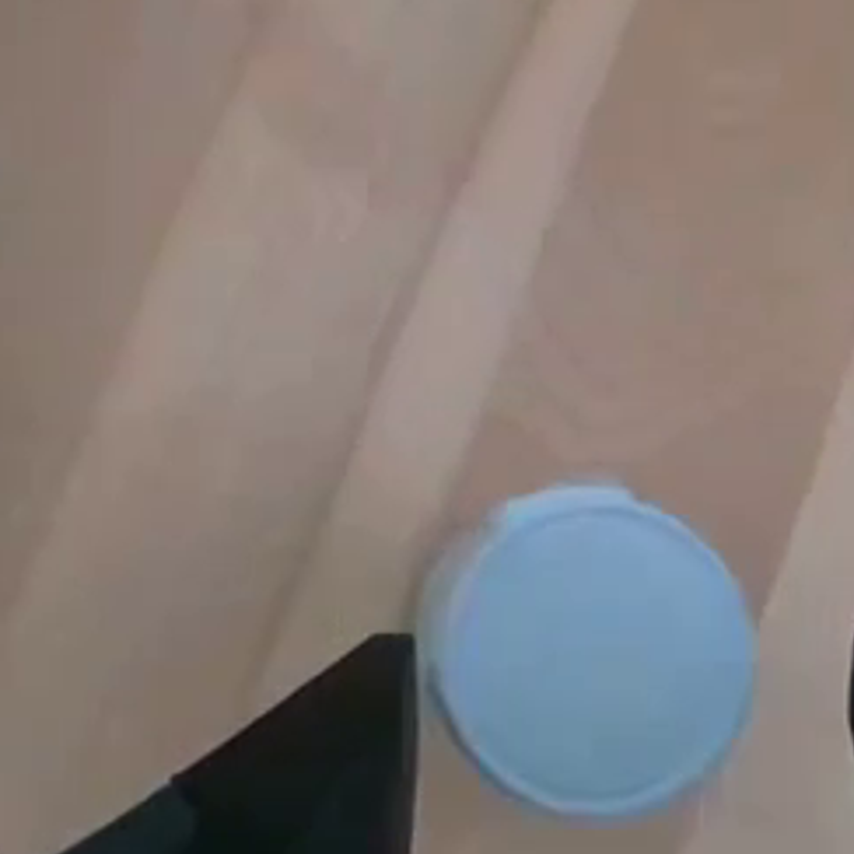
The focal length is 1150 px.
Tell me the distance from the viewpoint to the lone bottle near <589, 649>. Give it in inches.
approx. 3.7 in
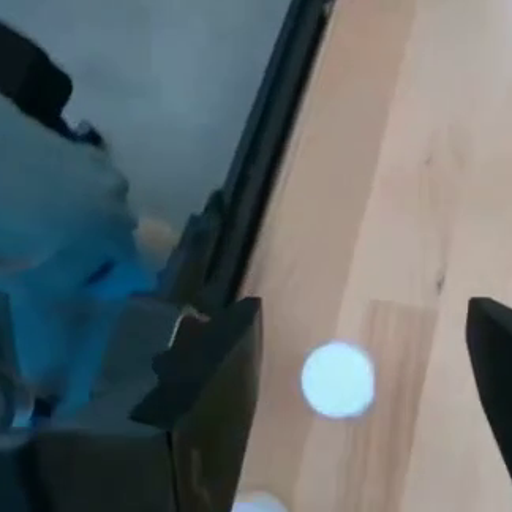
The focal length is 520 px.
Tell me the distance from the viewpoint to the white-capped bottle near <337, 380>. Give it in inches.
approx. 7.3 in
